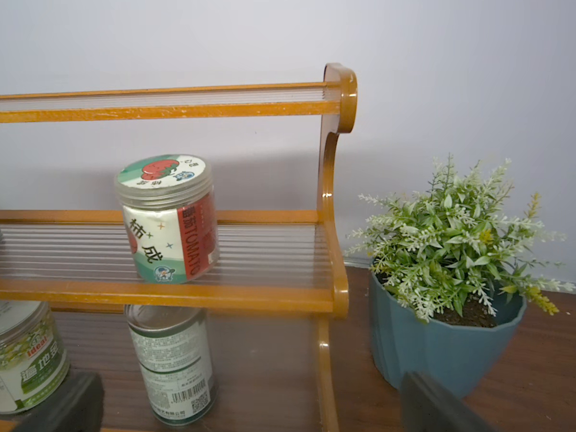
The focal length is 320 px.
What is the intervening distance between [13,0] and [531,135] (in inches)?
31.36

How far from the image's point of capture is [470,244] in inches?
12.48

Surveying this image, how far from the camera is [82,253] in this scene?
0.308 metres

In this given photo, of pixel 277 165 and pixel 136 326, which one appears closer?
pixel 136 326

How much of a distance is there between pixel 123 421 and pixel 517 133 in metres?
0.583

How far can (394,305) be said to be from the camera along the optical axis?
330 mm

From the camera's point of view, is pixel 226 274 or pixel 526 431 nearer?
pixel 226 274

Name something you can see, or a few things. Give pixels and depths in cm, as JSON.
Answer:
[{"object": "green-and-white jar", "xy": [8, 356], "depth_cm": 27.3}, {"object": "can", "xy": [171, 362], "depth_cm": 27.4}]

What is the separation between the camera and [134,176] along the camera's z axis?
25.7 centimetres

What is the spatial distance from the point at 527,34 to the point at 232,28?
36.5 cm

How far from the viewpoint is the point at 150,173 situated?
26.3 centimetres

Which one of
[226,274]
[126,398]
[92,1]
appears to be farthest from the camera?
[92,1]

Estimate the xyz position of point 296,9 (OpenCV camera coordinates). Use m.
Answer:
(0.008, -0.260, 0.436)

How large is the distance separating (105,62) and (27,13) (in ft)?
0.490

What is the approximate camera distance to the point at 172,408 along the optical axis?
0.301m

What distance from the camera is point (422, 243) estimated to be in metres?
0.318

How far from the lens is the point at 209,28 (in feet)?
1.484

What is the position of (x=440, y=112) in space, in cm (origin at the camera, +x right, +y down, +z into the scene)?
(20.3, -13.3, 47.7)
